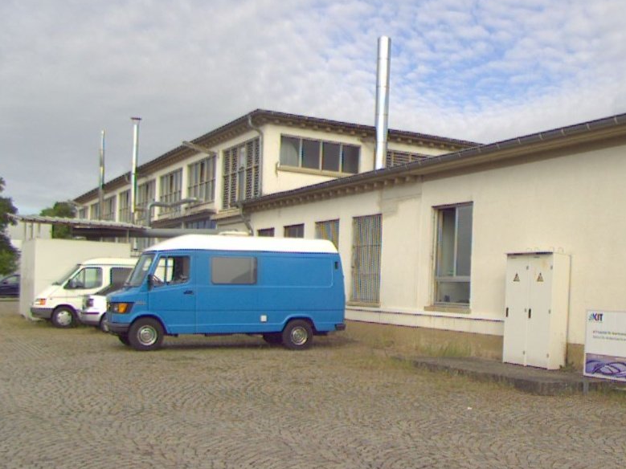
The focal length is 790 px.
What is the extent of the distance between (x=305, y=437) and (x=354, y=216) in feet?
46.9

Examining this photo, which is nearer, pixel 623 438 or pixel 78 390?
pixel 623 438

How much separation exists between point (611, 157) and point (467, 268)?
431 cm

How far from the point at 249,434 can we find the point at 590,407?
14.8 ft

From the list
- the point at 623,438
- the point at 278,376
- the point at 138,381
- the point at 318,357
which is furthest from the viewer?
the point at 318,357

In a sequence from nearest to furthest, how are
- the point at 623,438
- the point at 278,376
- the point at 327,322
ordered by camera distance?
the point at 623,438 → the point at 278,376 → the point at 327,322

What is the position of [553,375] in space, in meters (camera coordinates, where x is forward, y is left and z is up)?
(11.78, -3.70, -2.07)

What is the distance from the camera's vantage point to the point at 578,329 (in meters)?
13.7

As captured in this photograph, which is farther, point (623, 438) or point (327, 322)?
point (327, 322)

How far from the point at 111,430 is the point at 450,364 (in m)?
7.19

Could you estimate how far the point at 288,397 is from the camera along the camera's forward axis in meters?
10.2

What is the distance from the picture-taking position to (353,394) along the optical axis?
418 inches

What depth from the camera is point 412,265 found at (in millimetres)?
18709

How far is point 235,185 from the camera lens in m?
31.9

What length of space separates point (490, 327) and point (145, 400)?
8.44 m

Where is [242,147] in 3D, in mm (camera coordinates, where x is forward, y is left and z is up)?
(31050, 2653, 3168)

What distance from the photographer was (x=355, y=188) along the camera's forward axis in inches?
842

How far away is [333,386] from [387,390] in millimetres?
841

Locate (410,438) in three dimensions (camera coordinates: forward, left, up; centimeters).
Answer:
(767, -97, -194)

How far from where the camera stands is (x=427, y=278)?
719 inches

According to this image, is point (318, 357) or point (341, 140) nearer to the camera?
point (318, 357)

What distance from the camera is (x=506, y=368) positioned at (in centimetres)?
1242

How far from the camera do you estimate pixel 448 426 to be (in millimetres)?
8376
